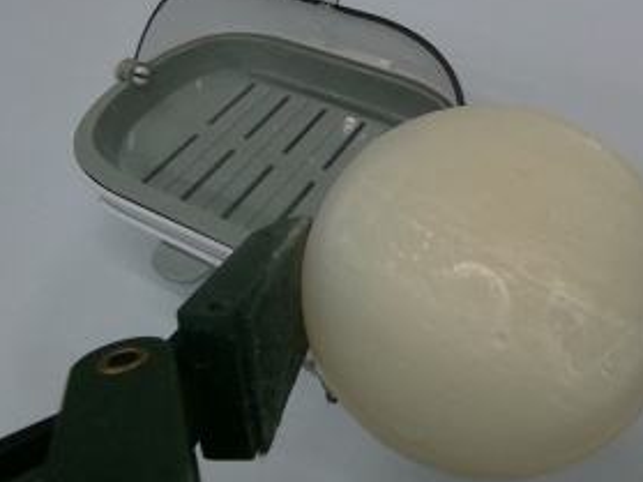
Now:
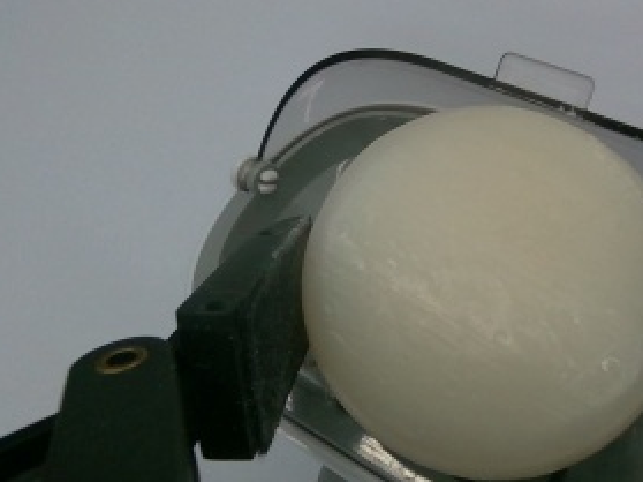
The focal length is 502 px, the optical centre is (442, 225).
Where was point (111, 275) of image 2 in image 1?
[28, 187]
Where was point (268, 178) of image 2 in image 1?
[140, 72]
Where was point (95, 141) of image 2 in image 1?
[21, 89]
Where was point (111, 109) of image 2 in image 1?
[36, 65]
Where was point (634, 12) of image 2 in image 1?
out of view
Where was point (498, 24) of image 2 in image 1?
out of view
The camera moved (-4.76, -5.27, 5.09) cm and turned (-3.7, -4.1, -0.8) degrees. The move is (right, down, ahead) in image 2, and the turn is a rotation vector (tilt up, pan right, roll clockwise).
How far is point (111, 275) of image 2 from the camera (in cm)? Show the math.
Match in image 1: (28, 187)
Lens distortion: small
Without the rotation = (28, 187) rotated by (3.7, 4.1, 0.8) degrees = (83, 152)
Shift in y = 152 - 275 = -123 px
Pixels from centre = 152 - 225 = -73 px
Depth = (focal length × move down - pixels from centre × move ahead) / shift = (502 × (-5.27) - (-73) × 5.09) / (-123) = (-2645.54 - (-371.57)) / (-123) = -2273.97 / (-123) = 18.5 cm
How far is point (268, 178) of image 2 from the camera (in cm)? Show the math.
Match in image 1: (140, 72)
Lens distortion: small
Without the rotation = (140, 72) rotated by (3.7, 4.1, 0.8) degrees = (183, 39)
Shift in y = 39 - 178 = -139 px
Pixels from centre = 39 - 225 = -186 px
Depth = (focal length × move down - pixels from centre × move ahead) / shift = (502 × (-5.27) - (-186) × 5.09) / (-139) = (-2645.54 - (-946.74)) / (-139) = -1698.8 / (-139) = 12.2 cm
